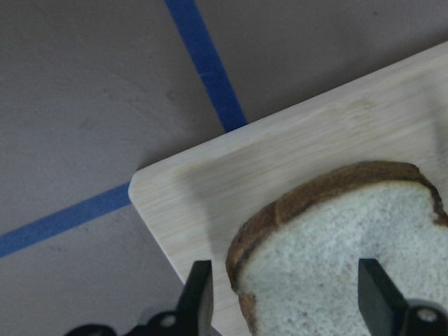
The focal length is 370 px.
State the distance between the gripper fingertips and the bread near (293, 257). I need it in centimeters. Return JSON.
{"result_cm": 1.6}

